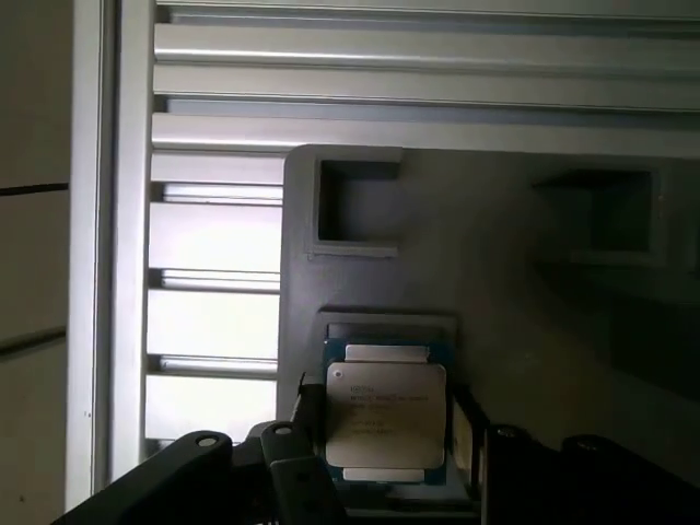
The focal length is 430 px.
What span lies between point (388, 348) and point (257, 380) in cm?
7.1

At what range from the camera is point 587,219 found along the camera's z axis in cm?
18.7

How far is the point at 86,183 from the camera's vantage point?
0.637ft

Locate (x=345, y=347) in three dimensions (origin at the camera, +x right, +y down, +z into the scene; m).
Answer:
(-0.002, 0.030, 0.161)

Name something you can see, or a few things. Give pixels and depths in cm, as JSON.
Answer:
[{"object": "cpu", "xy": [385, 406], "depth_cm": 15.2}]

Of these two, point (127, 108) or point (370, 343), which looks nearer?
point (370, 343)

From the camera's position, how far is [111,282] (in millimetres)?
201

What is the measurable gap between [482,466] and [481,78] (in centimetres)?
16.0

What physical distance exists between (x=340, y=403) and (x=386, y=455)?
0.025 metres

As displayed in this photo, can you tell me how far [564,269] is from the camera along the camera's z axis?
0.614 feet

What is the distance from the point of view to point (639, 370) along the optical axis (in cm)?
18.8

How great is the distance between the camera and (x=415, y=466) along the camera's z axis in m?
0.153

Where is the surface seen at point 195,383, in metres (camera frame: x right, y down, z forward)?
(-0.072, 0.053, 0.198)

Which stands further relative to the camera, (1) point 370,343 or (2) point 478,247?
(2) point 478,247

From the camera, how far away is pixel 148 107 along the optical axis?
19.4 centimetres

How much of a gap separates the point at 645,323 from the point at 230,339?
185 millimetres

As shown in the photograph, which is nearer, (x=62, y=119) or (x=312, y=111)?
(x=312, y=111)

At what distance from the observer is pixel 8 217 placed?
101.6cm
